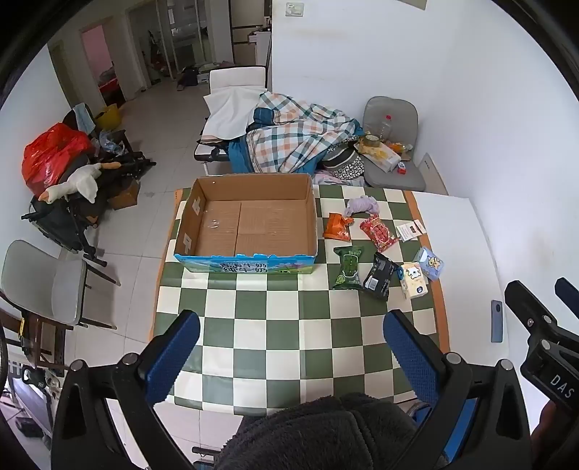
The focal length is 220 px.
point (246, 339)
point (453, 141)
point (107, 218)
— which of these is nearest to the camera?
point (246, 339)

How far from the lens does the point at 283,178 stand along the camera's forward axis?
23.92 inches

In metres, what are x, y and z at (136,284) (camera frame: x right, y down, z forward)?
(-1.075, 0.268, 1.256)

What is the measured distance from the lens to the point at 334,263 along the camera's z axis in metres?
0.60

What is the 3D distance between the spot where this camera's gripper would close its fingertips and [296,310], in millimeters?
425

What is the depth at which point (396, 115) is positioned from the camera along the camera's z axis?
109.6cm

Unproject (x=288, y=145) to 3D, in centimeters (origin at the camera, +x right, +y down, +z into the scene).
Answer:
(-1.7, -53.5, 109.4)

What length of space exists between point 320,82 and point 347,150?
1.483 ft

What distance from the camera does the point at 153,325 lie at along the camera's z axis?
0.50 m

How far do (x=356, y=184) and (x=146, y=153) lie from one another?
2.14 m

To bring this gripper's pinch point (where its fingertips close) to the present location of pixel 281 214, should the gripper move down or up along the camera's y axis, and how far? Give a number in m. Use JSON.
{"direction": "up", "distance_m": 0.128}

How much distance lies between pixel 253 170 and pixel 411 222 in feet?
2.98

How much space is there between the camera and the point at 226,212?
654 mm

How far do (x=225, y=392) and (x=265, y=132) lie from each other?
3.871ft

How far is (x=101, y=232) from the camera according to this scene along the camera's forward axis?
1.43 m

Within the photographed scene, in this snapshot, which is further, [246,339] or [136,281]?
[136,281]

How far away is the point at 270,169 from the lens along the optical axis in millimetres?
1178

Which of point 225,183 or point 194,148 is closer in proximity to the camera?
point 225,183

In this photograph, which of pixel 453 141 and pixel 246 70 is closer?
pixel 453 141

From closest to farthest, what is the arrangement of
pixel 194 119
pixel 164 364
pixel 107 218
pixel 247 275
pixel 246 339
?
pixel 164 364
pixel 246 339
pixel 247 275
pixel 107 218
pixel 194 119

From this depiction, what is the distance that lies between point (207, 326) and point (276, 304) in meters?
0.19

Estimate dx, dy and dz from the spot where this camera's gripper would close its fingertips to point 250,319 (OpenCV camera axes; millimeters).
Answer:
(-101, 147, 392)

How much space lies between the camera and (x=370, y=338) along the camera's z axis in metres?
0.51

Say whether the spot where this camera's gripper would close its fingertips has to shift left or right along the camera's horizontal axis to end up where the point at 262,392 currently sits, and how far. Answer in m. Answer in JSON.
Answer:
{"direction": "left", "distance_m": 0.068}

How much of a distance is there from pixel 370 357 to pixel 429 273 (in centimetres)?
30.1

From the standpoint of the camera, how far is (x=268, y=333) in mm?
509

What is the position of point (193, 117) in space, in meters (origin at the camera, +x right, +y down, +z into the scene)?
(-1.195, -1.569, 2.179)
